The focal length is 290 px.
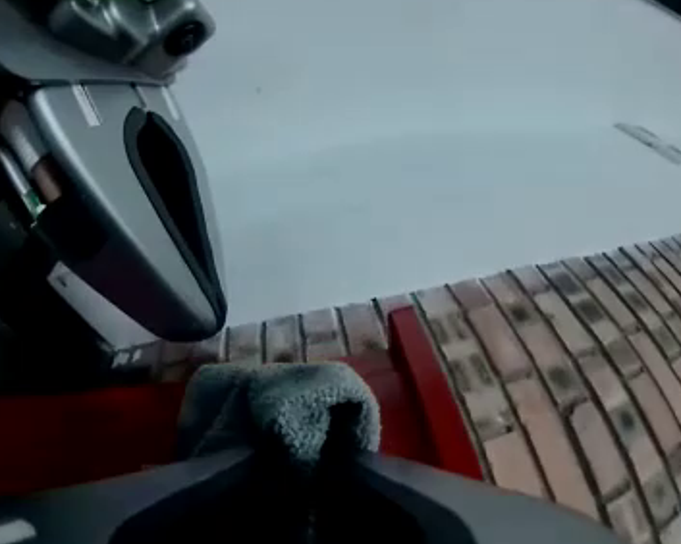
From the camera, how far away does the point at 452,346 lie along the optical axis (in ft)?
1.251

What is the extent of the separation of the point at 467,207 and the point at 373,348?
9.85 inches

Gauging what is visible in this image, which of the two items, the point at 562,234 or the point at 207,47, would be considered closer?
the point at 207,47

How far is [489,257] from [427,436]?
0.405 m

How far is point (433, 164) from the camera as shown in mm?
425

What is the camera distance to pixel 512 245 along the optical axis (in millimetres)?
457

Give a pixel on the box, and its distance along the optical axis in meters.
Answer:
(58, 433), 0.125 meters

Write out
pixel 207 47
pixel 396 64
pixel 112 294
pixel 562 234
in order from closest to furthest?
pixel 112 294 → pixel 207 47 → pixel 396 64 → pixel 562 234

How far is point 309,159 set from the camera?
41.0cm

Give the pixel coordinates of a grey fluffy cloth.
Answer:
(282,394)

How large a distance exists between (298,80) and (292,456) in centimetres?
47.1

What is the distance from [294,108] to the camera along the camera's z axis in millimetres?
417

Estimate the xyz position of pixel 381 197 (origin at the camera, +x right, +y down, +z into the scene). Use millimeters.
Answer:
(57, -103, 404)

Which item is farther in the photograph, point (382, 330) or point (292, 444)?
point (382, 330)

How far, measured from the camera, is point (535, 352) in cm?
35.8

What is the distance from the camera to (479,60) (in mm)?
411

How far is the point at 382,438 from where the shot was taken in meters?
0.126

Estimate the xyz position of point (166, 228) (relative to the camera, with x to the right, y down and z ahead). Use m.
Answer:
(-0.058, -0.016, 0.089)

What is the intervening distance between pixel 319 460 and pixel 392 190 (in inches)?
14.75
